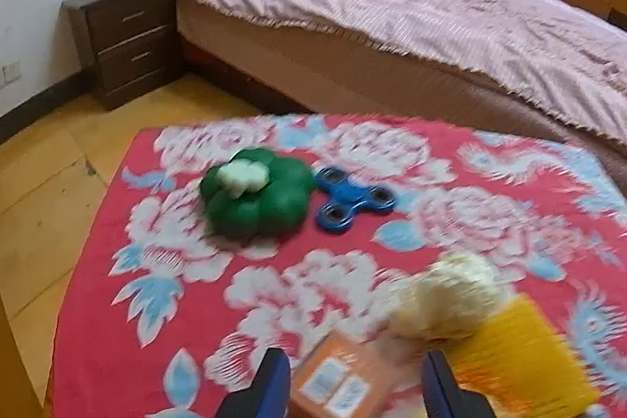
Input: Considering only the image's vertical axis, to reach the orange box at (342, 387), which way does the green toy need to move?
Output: Down
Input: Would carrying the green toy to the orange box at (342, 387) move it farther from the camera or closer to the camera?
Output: Closer
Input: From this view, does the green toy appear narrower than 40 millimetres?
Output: No
